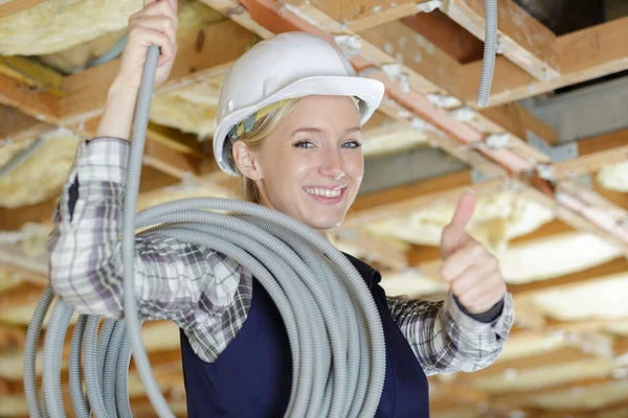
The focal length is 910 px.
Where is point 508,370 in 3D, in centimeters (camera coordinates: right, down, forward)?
(141, 117, 664)

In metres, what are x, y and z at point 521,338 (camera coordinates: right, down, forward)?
(1.29, 0.80, 5.70)

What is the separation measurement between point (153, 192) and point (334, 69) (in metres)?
2.19

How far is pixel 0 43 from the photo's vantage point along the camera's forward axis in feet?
9.66

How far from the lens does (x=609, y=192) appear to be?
3.97m

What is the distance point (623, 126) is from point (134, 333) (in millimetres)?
2581

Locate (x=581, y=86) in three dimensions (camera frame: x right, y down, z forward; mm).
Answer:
(1062, -488, 3633)

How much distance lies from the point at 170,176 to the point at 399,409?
98.1 inches

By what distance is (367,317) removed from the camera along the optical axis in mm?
1633

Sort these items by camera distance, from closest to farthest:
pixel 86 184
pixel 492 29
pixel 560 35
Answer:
1. pixel 86 184
2. pixel 492 29
3. pixel 560 35

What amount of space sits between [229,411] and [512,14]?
5.72ft

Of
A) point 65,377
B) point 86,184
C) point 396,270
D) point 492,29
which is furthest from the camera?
point 65,377

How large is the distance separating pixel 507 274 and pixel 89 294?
12.5 ft

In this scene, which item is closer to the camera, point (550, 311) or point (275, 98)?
point (275, 98)

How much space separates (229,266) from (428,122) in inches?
72.3

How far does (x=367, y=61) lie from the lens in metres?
2.88

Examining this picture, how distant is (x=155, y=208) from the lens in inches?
63.6

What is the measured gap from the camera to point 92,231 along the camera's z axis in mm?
1380

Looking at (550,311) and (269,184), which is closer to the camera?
(269,184)

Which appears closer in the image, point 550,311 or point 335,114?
point 335,114

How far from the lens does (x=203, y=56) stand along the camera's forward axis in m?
3.03

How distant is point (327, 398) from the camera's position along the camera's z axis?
62.4 inches

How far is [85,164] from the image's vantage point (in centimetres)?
141
